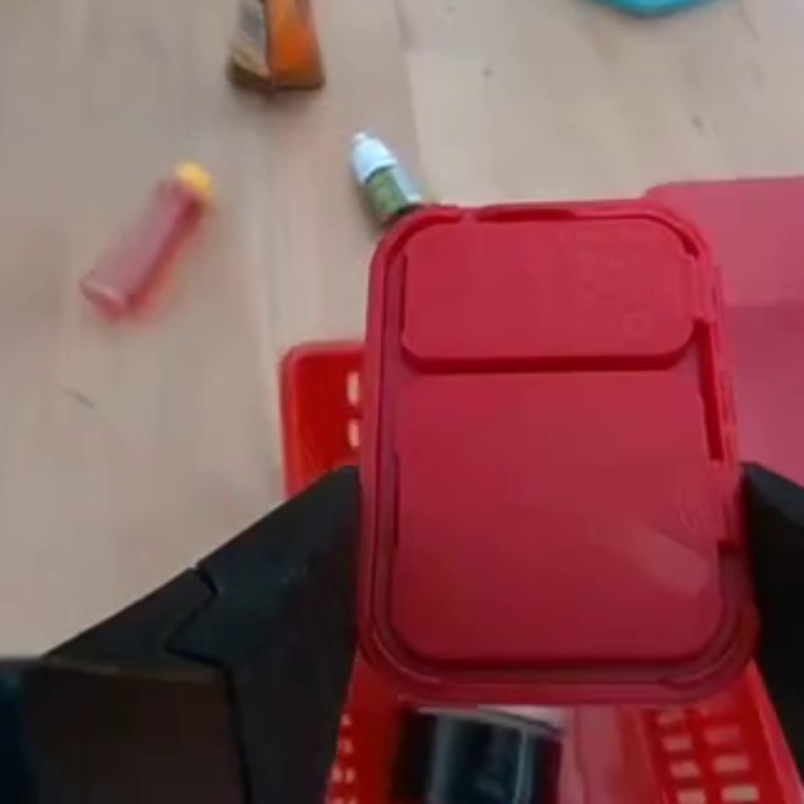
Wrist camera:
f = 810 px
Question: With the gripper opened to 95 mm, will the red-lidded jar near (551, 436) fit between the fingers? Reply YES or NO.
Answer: YES

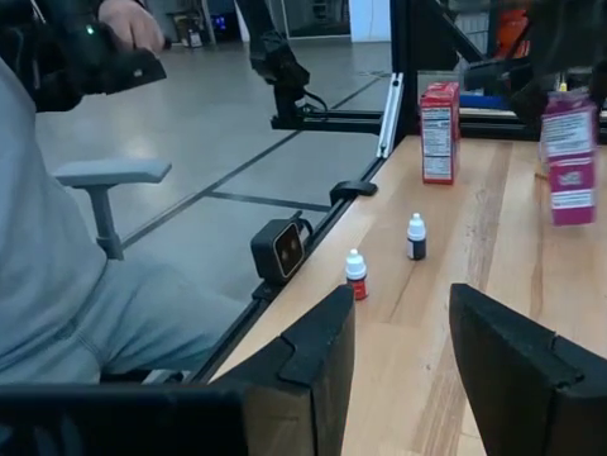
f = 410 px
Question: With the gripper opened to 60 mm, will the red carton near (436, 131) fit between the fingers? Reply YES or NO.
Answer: YES

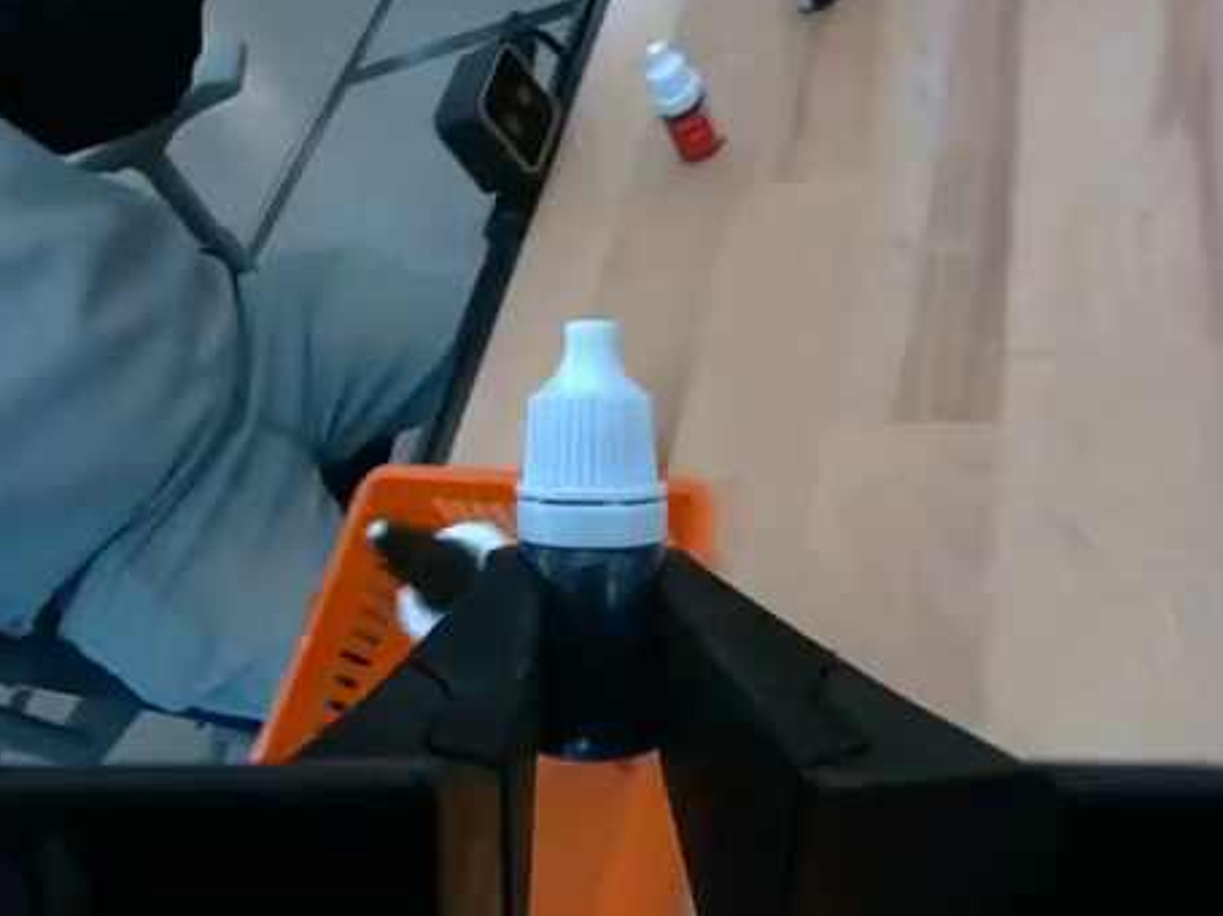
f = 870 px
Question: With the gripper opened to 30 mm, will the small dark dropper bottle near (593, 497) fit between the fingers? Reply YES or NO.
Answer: YES

